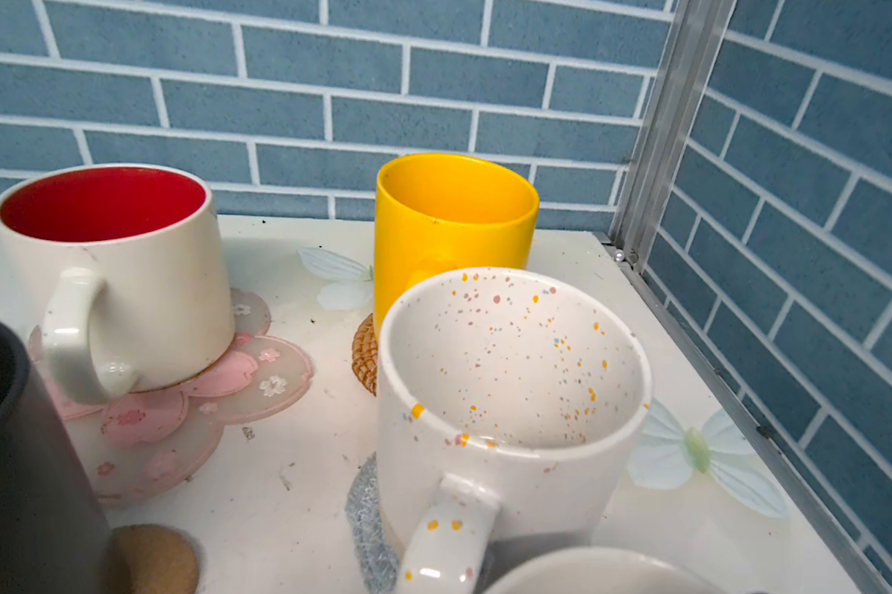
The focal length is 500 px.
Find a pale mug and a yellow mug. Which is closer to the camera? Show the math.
Pale mug: pixel (159, 297), depth ≈ 23.0 cm
Yellow mug: pixel (482, 208), depth ≈ 29.0 cm
Compare the depths: 23.0 < 29.0
Closer to the camera: pale mug
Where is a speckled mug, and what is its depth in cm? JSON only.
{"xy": [517, 390], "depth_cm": 22.9}
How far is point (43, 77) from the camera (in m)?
0.374
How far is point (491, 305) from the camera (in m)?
0.205
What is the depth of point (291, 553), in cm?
20.7
